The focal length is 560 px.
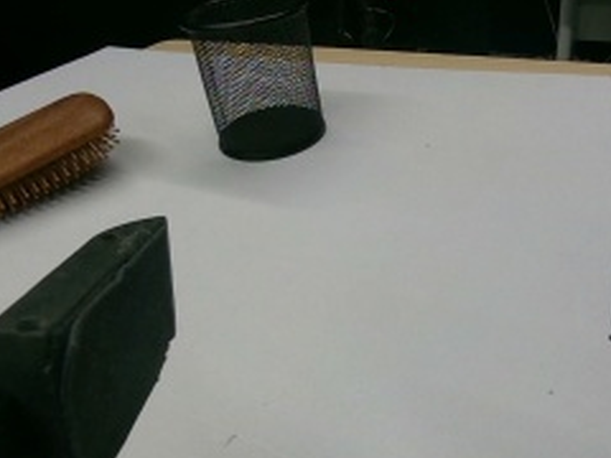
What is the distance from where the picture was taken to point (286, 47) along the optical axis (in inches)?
14.02

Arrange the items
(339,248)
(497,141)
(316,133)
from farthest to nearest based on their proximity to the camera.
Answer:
(316,133) > (497,141) > (339,248)

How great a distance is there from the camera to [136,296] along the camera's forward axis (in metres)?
0.082

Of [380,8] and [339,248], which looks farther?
[380,8]

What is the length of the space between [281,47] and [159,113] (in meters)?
0.190

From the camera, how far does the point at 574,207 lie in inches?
11.53

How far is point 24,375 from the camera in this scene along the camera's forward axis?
64mm

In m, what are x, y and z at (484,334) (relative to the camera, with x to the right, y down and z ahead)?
(0.077, 0.045, 0.233)

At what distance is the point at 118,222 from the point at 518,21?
190.0cm

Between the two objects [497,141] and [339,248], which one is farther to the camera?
[497,141]

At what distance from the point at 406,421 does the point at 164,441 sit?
0.305 feet

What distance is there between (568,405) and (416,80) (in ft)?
1.113

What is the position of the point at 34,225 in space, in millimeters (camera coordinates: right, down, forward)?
(-177, -3, 374)

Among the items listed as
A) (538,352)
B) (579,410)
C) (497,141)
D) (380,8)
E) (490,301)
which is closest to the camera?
(579,410)

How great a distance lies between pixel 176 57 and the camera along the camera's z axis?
0.636 meters

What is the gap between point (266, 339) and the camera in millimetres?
255

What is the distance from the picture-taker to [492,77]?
17.79 inches

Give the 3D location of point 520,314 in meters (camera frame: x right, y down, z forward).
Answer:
(0.095, 0.038, 0.239)

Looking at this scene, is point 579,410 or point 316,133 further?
point 316,133

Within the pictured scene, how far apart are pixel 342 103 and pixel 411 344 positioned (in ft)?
0.895

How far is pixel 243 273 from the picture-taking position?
0.296 meters

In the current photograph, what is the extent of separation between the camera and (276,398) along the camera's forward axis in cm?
22.7

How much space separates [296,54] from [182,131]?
0.462 ft
